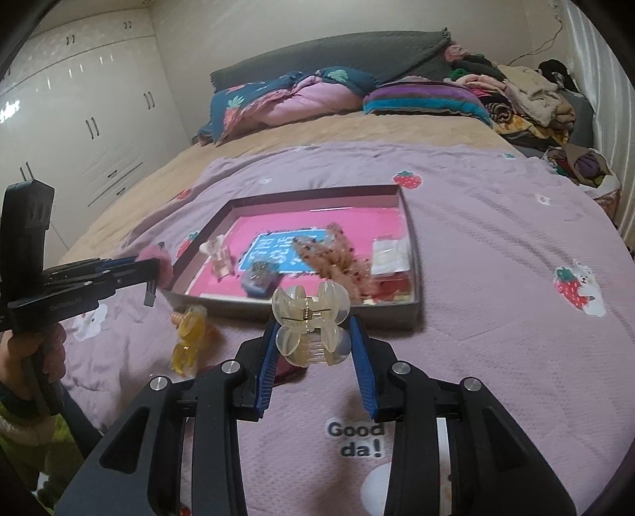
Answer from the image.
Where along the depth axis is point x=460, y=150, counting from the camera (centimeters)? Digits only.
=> 50.4
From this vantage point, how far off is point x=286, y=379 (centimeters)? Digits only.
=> 19.9
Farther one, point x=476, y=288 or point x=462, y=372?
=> point x=476, y=288
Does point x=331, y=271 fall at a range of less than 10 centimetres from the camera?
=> nope
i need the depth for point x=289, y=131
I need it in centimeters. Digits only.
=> 102.8
